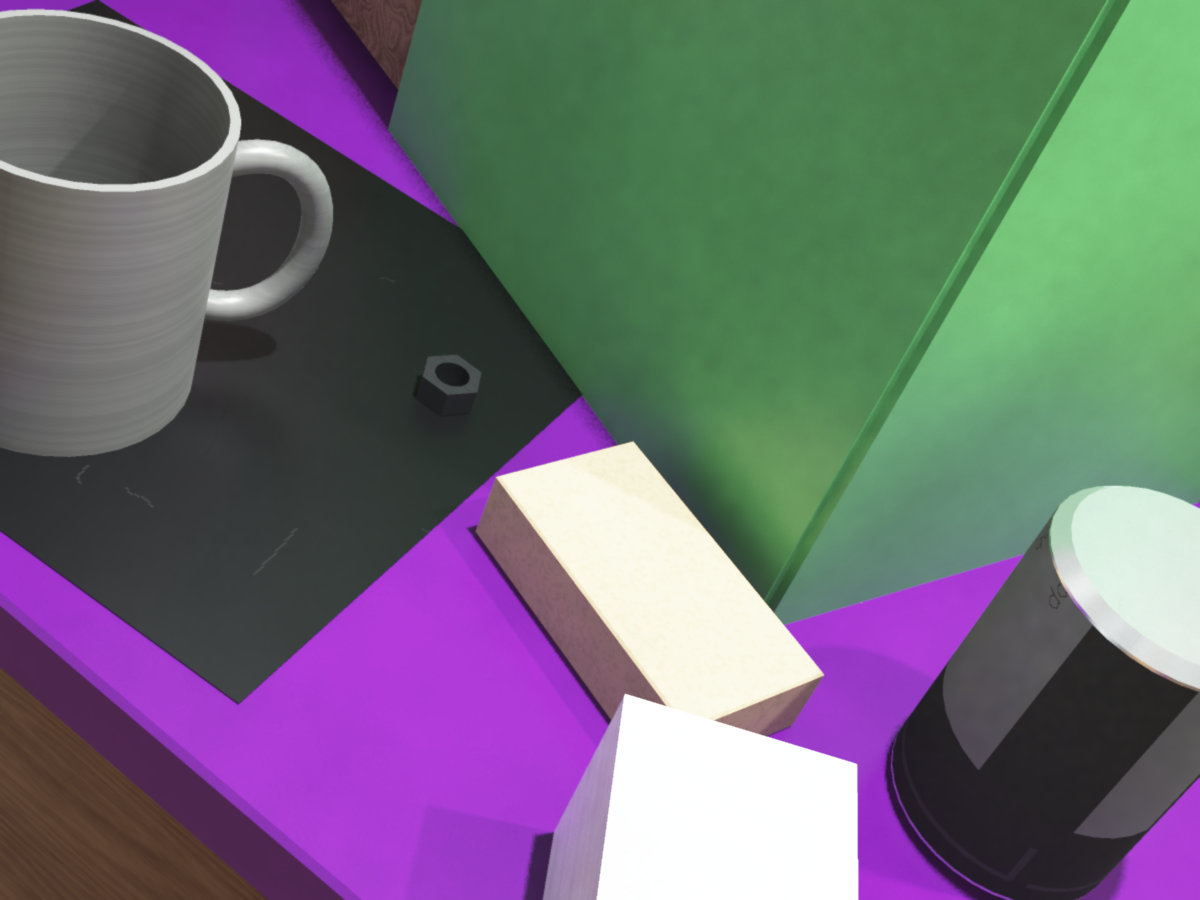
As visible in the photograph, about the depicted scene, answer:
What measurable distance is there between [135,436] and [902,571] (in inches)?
10.09

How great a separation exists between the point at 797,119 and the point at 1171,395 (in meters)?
0.186

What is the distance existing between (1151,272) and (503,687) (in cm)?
23.0

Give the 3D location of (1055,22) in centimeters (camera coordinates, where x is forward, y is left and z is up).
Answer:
(39.2, -11.0, 10.4)

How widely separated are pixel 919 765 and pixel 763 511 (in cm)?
9.2

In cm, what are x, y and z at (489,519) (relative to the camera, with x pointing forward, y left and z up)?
(51.0, 3.5, -2.2)

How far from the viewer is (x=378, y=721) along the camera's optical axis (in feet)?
1.490

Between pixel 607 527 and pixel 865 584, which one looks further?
pixel 865 584

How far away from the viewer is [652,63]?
1.711 ft

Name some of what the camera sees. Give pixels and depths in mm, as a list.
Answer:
- box (643,593): 485 mm
- mug (119,249): 440 mm

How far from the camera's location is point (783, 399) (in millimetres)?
496

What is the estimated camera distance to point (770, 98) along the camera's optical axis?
18.84 inches

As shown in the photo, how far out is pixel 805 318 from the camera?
0.482 m

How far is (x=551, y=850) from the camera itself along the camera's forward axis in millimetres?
440

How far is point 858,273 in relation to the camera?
46.0cm

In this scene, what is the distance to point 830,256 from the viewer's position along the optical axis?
0.469m

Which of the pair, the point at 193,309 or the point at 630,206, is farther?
the point at 630,206

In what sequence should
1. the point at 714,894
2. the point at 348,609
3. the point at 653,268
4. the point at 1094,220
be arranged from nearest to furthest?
the point at 714,894
the point at 1094,220
the point at 348,609
the point at 653,268
